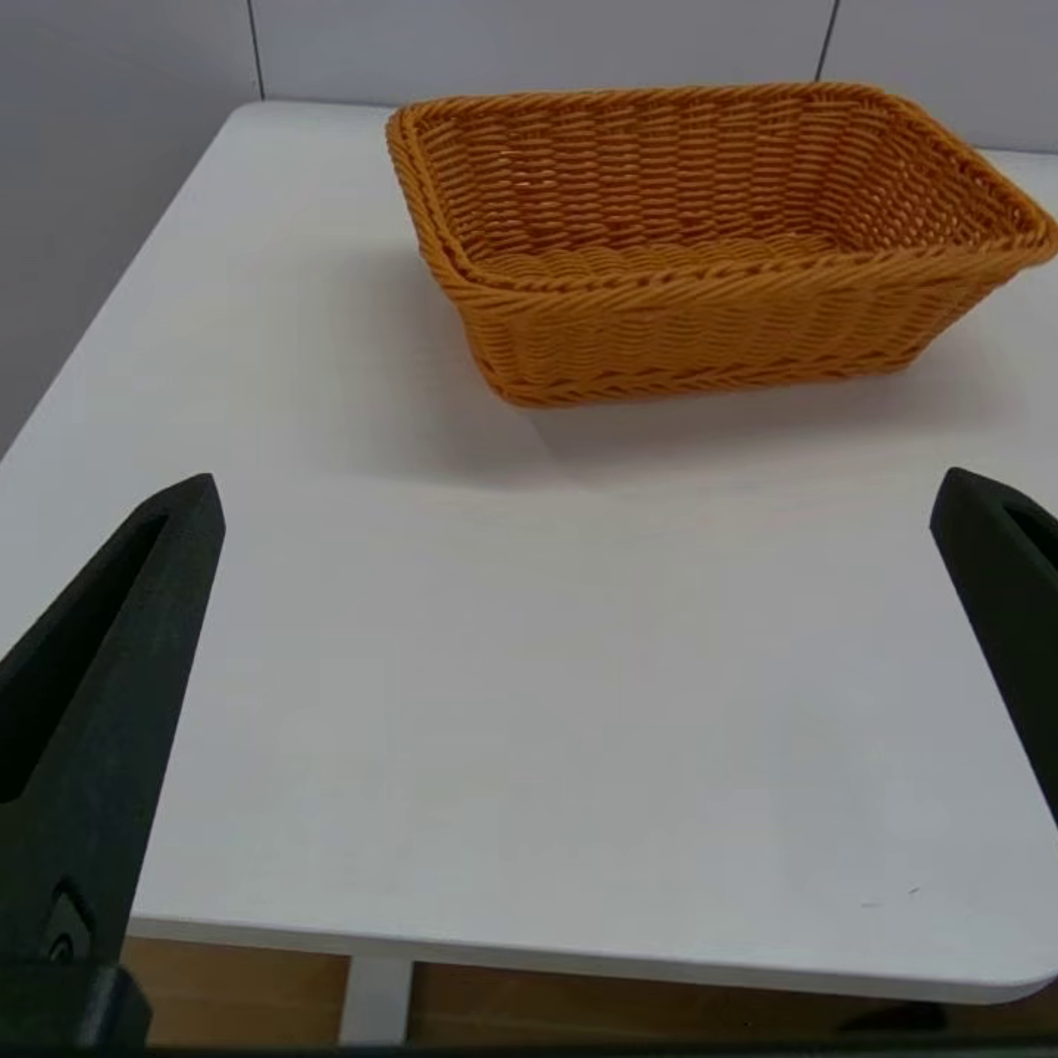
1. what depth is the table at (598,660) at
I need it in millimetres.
about 366 mm
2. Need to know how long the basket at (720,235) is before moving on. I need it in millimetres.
about 296 mm
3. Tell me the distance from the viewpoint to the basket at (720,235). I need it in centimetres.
about 58.3 cm
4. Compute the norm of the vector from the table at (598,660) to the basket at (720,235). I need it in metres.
about 0.333 m
